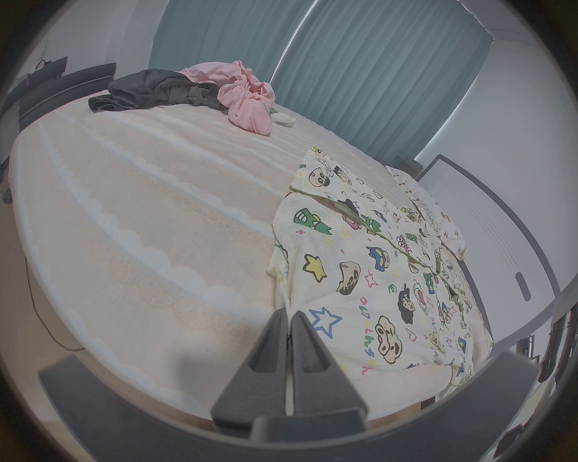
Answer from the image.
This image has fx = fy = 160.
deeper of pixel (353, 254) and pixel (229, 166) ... pixel (229, 166)
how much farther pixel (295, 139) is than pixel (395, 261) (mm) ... 215
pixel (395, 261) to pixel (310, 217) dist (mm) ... 159
